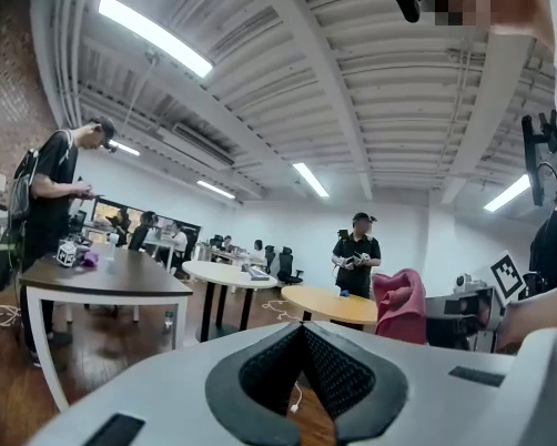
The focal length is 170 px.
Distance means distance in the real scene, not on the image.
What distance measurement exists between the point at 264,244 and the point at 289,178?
7.344 ft

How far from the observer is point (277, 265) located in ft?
15.006

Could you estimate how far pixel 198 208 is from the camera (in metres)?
5.607

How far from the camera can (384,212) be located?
335.5 centimetres

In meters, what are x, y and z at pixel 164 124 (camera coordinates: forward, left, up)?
(2.847, 2.271, 1.962)

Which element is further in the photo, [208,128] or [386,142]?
[208,128]

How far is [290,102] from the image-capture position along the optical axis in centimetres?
208.9

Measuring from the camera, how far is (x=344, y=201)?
3.983 meters

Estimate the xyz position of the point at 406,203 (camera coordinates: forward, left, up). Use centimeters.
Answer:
(309.9, -281.3, 49.4)

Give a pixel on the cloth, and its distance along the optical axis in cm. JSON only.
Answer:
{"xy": [399, 303], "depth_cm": 16.8}

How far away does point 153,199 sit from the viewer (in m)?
4.468

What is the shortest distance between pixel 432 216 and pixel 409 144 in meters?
1.665

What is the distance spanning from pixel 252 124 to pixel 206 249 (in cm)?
371.6

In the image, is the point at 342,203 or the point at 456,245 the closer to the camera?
the point at 456,245

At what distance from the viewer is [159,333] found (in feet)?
4.363

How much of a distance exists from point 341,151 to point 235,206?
4.367 m

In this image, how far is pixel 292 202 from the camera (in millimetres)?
4899

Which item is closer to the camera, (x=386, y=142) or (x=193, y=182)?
(x=386, y=142)
